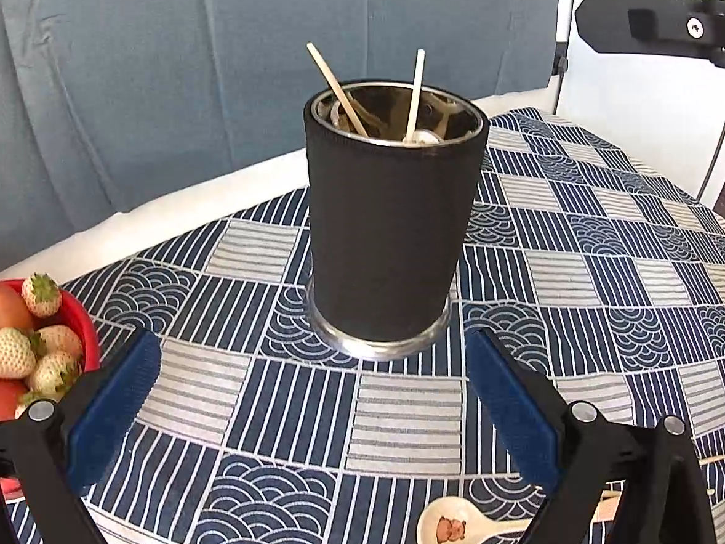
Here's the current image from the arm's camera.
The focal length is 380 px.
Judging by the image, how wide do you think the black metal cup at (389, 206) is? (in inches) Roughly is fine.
In reality, the black metal cup at (389, 206) is 4in wide.
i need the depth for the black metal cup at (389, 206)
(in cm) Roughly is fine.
In this image, the depth of the black metal cup at (389, 206) is roughly 19cm.
